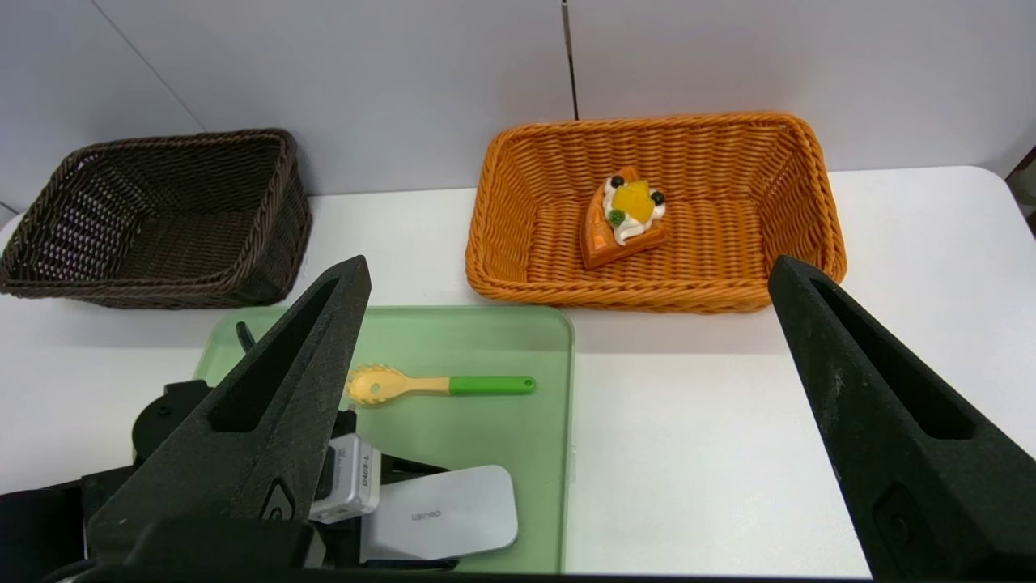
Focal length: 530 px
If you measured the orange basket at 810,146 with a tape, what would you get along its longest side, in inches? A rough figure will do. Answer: ~12 inches
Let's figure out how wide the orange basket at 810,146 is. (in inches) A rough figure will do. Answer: ~7 inches
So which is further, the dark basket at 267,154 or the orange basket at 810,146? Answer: The dark basket
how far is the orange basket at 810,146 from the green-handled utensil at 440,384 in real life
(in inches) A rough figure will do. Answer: ~15 inches
